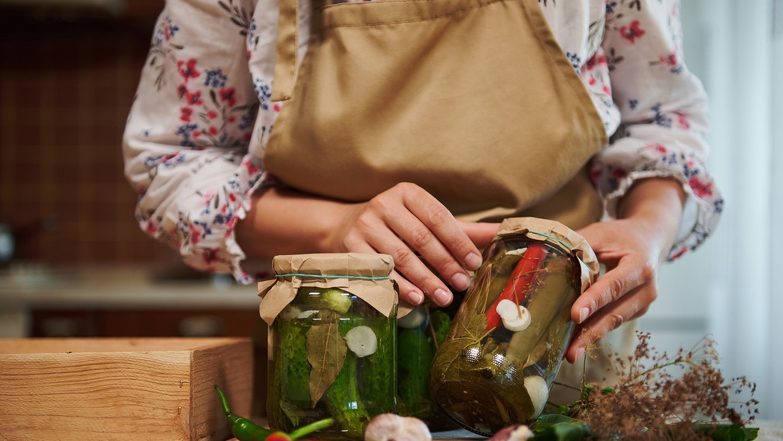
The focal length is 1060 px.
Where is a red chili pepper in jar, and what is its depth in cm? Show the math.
Position in the image: (518, 281)
Edges: (485, 331), (543, 244)
Span in the image = sqrt((543 - 485)^2 + (331 - 244)^2) = 105 px
True span ≈ 8.0 cm
Distance = focal length * true span / span in the image = 1060 * 8.0 / 105 = 80.8 cm
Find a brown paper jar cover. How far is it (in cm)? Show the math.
Position in the image: (329, 275)
Edges: (258, 284), (390, 273)
Span in the image = sqrt((390 - 258)^2 + (284 - 273)^2) = 132 px
True span ≈ 9.7 cm
Distance = focal length * true span / span in the image = 1060 * 9.7 / 132 = 77.9 cm
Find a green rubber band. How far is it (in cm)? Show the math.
Position in the image: (333, 276)
Edges: (275, 274), (388, 277)
Span in the image = sqrt((388 - 275)^2 + (277 - 274)^2) = 113 px
True span ≈ 8.4 cm
Distance = focal length * true span / span in the image = 1060 * 8.4 / 113 = 78.8 cm
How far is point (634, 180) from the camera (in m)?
1.048
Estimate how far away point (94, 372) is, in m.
0.807
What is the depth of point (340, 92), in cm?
94.0
